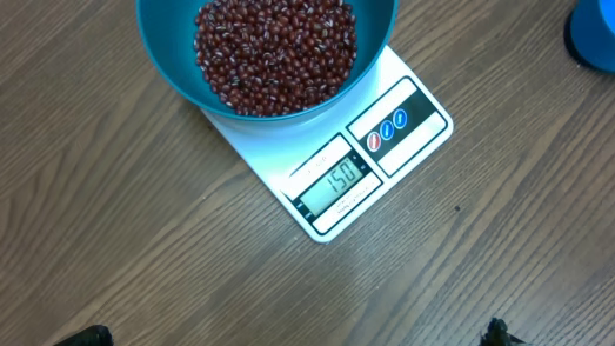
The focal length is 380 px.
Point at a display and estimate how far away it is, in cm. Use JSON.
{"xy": [343, 175], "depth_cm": 31.5}
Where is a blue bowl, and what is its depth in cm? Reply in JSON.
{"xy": [166, 17], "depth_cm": 26.9}
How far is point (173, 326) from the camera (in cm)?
32.8
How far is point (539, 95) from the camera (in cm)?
32.9
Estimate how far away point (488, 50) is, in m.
0.34
